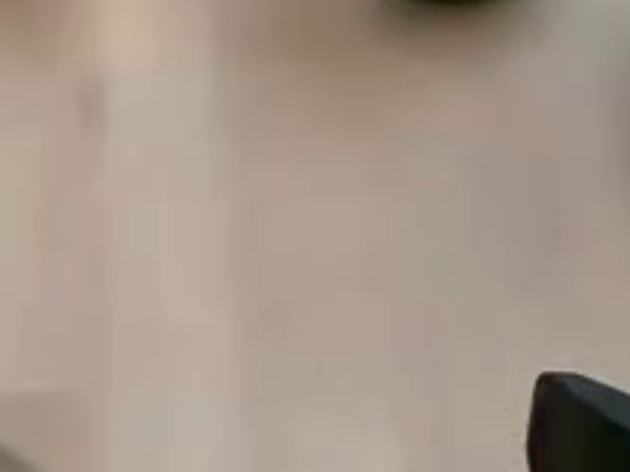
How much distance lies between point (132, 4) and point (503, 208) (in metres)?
0.17

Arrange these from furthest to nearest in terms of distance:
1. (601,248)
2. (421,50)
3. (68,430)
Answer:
(421,50) → (601,248) → (68,430)

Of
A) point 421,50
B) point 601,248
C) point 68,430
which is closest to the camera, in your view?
point 68,430

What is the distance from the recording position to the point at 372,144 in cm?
39.3

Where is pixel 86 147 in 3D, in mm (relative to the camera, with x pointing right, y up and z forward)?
(-90, 35, 384)

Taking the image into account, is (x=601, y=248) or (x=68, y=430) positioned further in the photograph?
(x=601, y=248)

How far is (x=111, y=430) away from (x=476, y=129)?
0.18 metres

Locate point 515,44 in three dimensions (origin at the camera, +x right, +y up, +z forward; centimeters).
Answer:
(7.5, 7.5, 42.2)

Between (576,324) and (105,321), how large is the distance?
15.9 cm

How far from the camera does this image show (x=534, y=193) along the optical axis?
0.39 m

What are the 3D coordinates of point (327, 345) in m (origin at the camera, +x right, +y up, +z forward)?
(0.003, -0.038, 0.348)

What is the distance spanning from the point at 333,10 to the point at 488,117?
79 millimetres

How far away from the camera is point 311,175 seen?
38.4 cm

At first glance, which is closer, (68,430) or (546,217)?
(68,430)

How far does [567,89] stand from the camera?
411 millimetres

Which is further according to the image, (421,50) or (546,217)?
(421,50)

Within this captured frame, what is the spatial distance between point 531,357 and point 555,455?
0.808 feet

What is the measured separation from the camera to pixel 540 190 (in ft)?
1.27

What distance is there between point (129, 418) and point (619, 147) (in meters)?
0.20

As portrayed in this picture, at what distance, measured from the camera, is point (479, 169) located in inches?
15.34

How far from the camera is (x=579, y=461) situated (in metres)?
0.10

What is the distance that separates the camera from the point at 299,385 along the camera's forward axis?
339mm

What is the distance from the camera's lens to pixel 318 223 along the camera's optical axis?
0.37 meters
